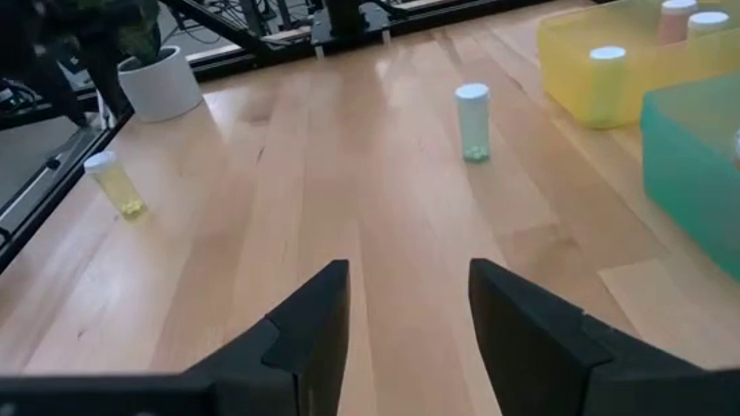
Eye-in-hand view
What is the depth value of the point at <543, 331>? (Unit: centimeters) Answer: ~6.8 cm
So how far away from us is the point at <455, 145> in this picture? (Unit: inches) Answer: ~15.9 in
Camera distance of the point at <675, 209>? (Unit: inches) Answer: ~10.7 in
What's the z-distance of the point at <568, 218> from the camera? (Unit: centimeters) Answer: ~29.9 cm
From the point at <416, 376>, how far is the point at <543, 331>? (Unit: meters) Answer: ~0.178 m
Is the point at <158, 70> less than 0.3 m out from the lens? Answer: no
